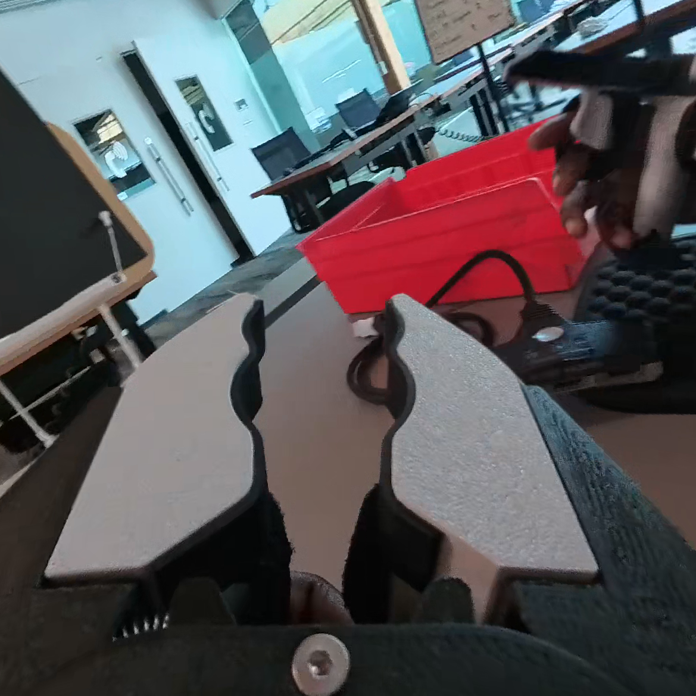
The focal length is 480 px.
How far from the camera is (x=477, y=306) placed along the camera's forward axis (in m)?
0.45

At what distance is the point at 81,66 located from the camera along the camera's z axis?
4330 millimetres

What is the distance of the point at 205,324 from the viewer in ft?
0.36

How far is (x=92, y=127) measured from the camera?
4.42 meters

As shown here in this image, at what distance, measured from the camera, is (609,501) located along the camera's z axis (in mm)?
73

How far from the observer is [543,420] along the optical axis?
87 millimetres

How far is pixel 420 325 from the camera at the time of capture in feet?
0.36

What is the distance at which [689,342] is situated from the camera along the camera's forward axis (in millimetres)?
267

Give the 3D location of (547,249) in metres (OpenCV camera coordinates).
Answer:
(0.156, -0.080, 0.385)

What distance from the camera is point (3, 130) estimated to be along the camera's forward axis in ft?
1.80
